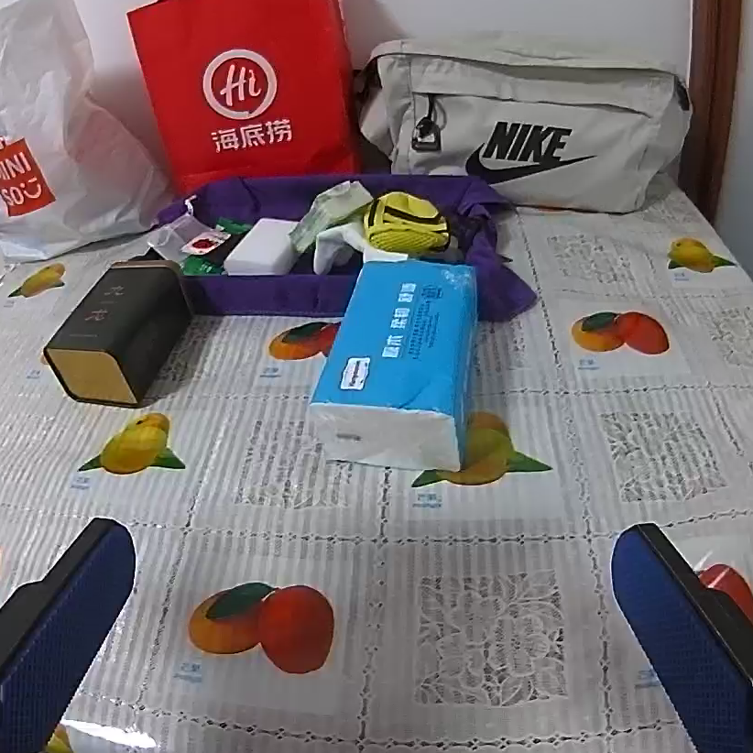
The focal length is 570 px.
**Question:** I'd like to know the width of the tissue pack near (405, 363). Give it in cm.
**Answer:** 9.2 centimetres.

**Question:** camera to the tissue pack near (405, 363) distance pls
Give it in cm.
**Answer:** 34.5 centimetres.

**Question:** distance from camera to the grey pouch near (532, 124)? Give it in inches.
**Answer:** 21.2 inches.

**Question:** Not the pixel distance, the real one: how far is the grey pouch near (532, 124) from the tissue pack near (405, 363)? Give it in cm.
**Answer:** 34.9 centimetres.

